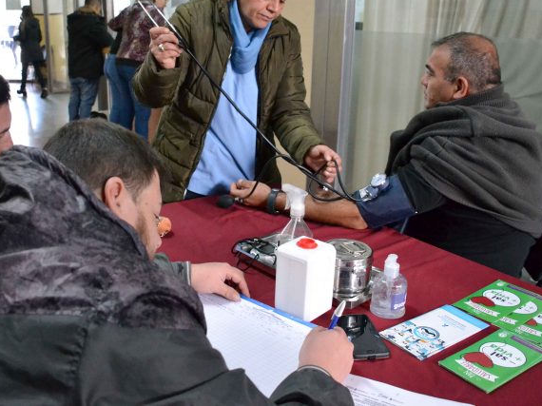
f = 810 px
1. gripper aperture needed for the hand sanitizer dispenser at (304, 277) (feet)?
0.3 ft.
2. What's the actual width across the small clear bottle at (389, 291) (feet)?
0.2 ft.
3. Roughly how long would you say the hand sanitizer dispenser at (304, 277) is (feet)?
0.5 ft.
